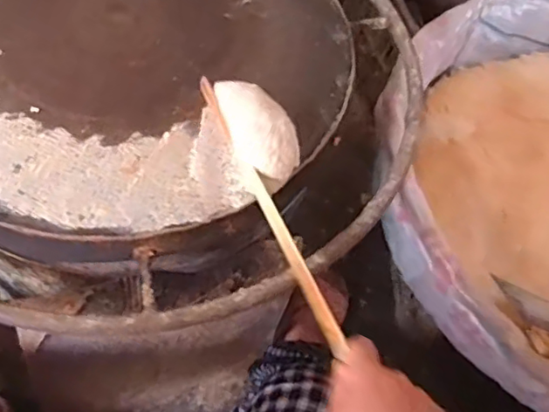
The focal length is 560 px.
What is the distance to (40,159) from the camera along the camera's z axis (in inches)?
23.45

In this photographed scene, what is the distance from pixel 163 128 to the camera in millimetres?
652

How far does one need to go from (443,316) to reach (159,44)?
54.4cm

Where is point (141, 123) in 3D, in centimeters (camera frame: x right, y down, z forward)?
(-16.2, -10.0, 65.1)

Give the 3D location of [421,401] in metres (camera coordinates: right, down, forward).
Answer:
(0.103, 0.145, 0.461)

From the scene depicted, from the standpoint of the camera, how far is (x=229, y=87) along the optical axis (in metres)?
0.639

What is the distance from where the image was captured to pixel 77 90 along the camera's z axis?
648 millimetres

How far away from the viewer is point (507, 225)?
940 millimetres

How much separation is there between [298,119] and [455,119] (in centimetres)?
42.5

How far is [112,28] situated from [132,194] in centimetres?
26.3

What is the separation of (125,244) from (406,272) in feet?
1.572

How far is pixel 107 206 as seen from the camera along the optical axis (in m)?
0.583

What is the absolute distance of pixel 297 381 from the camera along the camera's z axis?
0.678 m

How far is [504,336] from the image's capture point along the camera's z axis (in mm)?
744

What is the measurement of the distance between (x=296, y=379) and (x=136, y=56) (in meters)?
0.442

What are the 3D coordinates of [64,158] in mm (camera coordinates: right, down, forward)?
(-240, -54, 600)

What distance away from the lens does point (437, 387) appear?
1.084m
